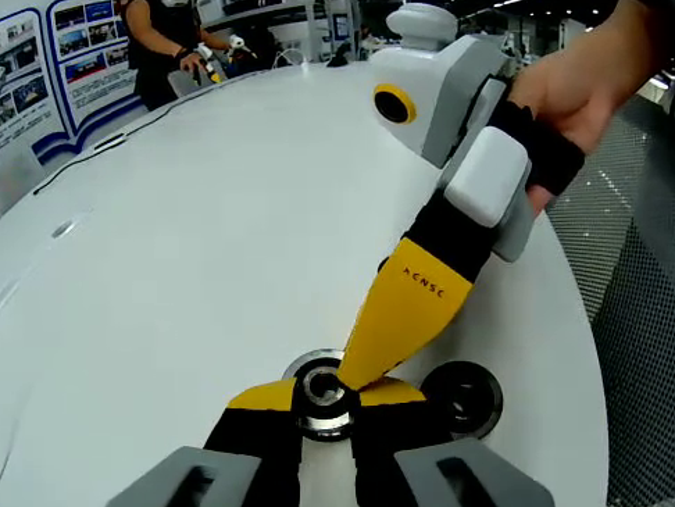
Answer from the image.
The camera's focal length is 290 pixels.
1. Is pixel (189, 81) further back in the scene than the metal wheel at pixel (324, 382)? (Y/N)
Y.
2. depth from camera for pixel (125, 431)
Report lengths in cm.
Approx. 11.5cm.
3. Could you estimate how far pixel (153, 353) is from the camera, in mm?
Approx. 158mm.
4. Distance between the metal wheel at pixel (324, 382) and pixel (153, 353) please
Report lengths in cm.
Approx. 11.9cm.
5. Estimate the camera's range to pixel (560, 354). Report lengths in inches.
Approx. 5.3in.
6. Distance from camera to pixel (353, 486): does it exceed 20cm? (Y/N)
N.
